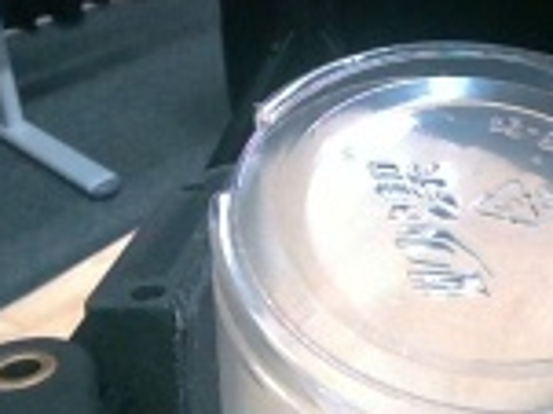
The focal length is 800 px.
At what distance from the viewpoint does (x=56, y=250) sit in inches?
58.86

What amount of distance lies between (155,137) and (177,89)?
241mm

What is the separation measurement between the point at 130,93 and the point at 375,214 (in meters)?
1.990

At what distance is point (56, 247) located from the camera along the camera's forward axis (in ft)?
4.950

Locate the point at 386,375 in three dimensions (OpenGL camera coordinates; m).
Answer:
(0.010, -0.015, -0.069)

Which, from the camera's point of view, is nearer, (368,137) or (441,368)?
(441,368)

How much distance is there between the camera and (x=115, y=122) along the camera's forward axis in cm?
188.9

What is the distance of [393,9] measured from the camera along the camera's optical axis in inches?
52.60

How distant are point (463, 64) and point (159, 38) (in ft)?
7.446

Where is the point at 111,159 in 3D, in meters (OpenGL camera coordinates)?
(-0.345, 0.102, -1.755)

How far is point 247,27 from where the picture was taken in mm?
1657

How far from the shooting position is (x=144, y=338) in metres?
0.077

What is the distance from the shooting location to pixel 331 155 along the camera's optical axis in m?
0.087

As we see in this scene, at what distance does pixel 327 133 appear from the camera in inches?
3.52

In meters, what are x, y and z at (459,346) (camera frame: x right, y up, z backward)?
(0.017, -0.013, -0.071)

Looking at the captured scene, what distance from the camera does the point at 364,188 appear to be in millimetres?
85

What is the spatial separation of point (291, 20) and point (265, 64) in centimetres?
11.4

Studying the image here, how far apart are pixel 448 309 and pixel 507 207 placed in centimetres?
1.5
